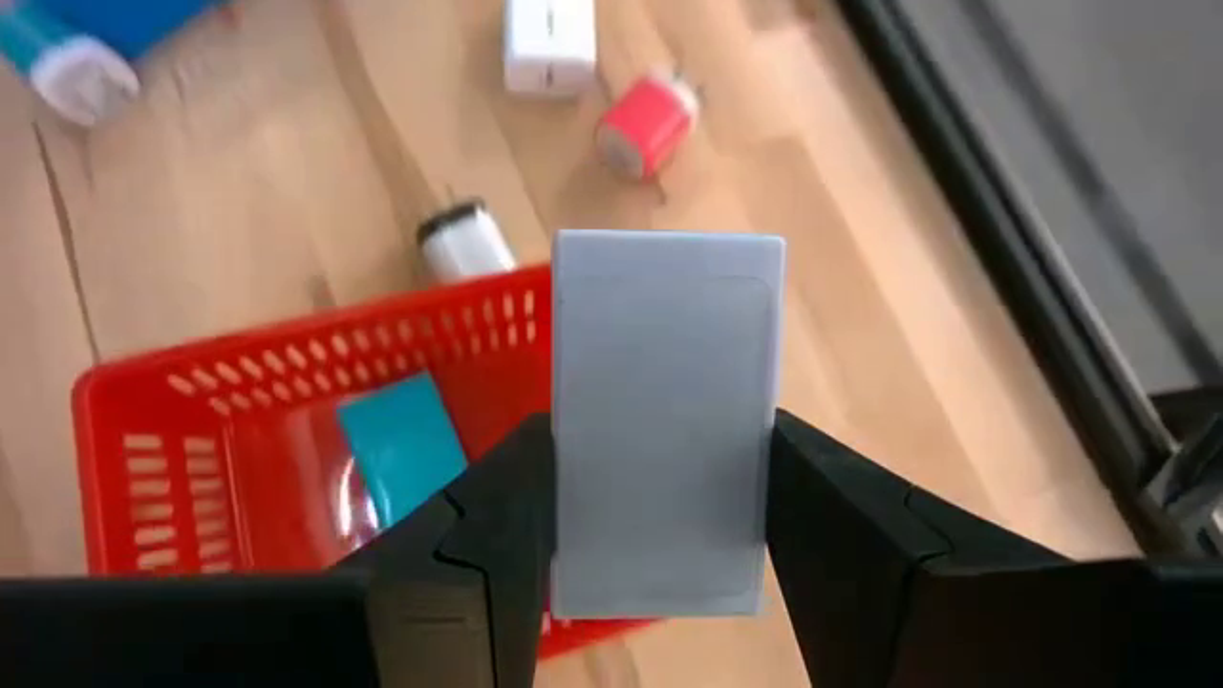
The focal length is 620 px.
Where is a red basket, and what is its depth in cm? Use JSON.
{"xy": [214, 457], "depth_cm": 21.8}
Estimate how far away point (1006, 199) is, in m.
0.285
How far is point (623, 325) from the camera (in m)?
0.092
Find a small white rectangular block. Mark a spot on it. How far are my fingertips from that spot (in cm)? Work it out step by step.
Where the fingertips would meet: pixel (668, 443), depth ≈ 10.9 cm
Small white rectangular block: pixel (669, 295), depth ≈ 9.2 cm
Ahead = object depth − fingertip depth = 9.2 − 10.9 = -1.7 cm
Right of the fingertips ≈ -0.1 cm
Down from the fingertips ≈ -2.5 cm
Distance = √(ahead² + right² + down²) = √((-1.7)² + (-0.1)² + (-2.5)²) = 3.0 cm
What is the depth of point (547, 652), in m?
0.184
